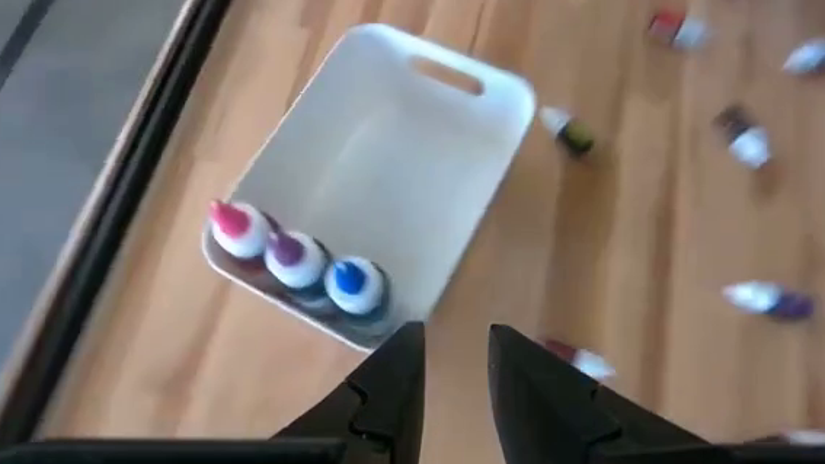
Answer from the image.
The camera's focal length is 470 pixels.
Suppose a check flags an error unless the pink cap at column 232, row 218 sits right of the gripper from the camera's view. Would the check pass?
no
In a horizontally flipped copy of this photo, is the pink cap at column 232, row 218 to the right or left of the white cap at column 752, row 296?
right
